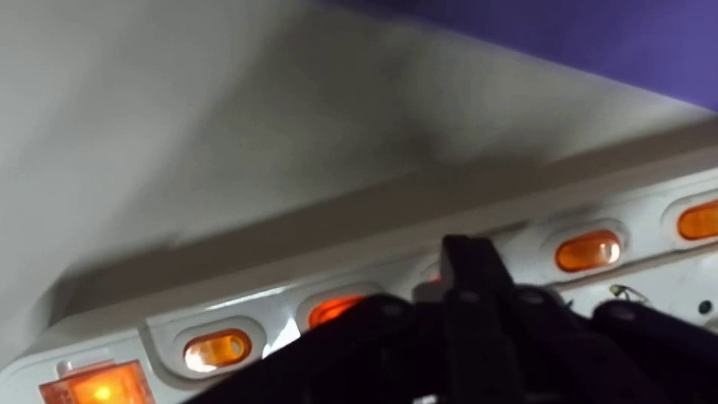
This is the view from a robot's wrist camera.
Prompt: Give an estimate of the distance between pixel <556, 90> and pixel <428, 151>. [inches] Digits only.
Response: 2.1

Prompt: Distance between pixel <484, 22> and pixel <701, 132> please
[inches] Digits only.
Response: 3.8

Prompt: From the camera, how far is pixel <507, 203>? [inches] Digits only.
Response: 7.7

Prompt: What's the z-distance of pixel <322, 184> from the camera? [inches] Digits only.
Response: 8.2

